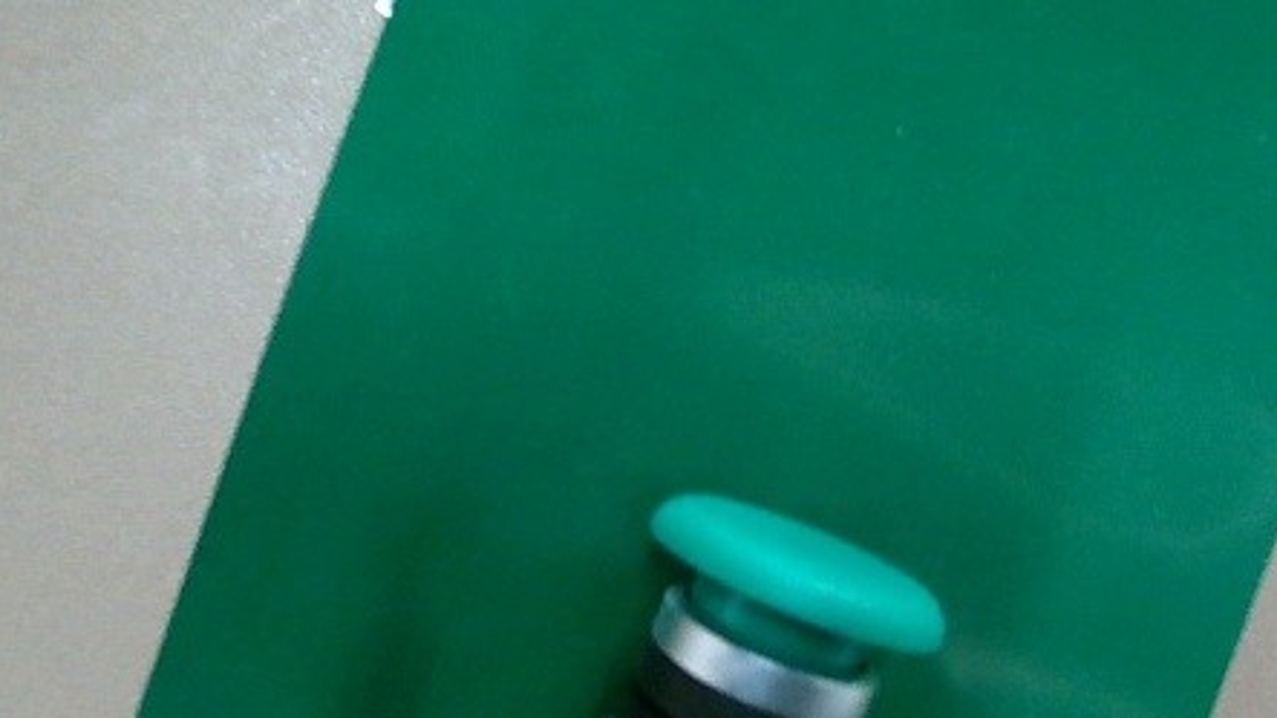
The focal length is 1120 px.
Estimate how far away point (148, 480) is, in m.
0.21
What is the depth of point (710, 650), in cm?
13.3
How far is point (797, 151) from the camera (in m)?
0.15
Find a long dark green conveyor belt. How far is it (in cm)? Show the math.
Location: (886, 148)
Edge pixels: (317, 222), (1261, 571)
Span in the image = √((1261 - 317)² + (571 - 222)²) = 1006 px
True span ≈ 14.4 cm
Distance = focal length · true span / span in the image = 1120 · 14.4 / 1006 = 16.0 cm
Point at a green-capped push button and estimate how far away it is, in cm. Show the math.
Location: (782, 589)
Edge pixels: (655, 538), (936, 650)
Span in the image = √((936 - 655)² + (650 - 538)²) = 302 px
True span ≈ 3.8 cm
Distance = focal length · true span / span in the image = 1120 · 3.8 / 302 = 14.1 cm
